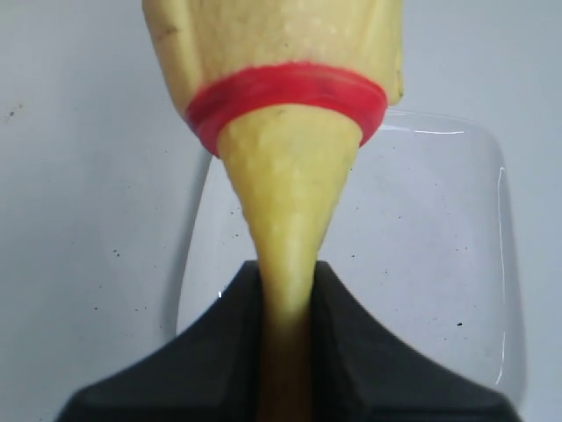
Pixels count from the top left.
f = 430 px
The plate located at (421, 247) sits 333 millimeters from the camera.
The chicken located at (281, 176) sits 103 millimeters from the camera.
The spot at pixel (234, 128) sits 107 millimeters from the camera.
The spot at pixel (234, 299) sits 92 millimeters from the camera.
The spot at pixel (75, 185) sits 343 millimeters from the camera.
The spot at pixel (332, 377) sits 71 millimeters from the camera.
